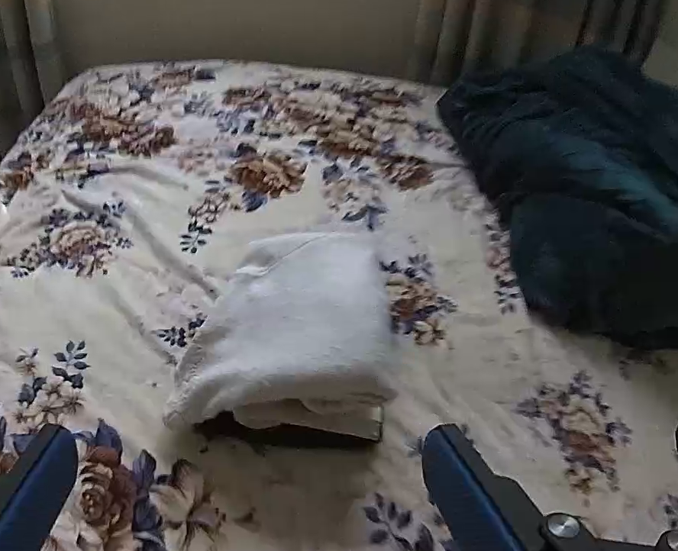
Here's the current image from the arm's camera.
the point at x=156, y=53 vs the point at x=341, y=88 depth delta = 7.5 in
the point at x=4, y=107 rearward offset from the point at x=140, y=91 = 8.1 in
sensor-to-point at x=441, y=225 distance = 34.6 in
